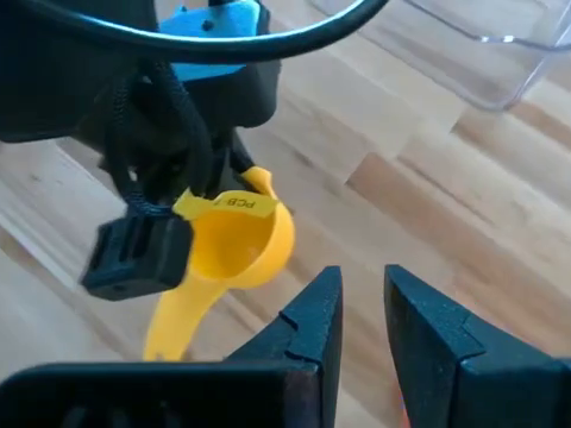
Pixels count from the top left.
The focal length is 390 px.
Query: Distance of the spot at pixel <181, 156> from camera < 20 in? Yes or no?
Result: yes
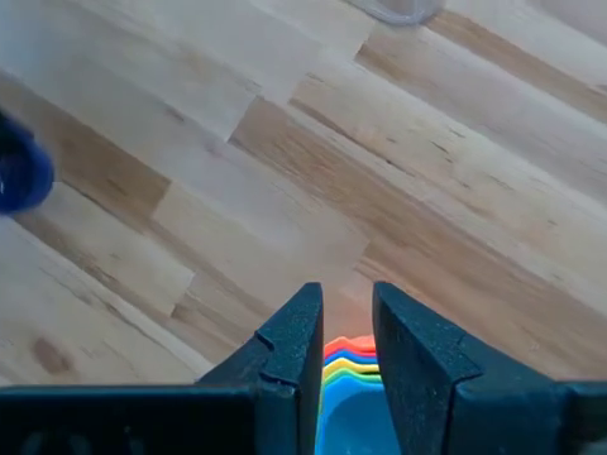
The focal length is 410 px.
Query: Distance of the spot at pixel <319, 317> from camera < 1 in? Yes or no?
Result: no
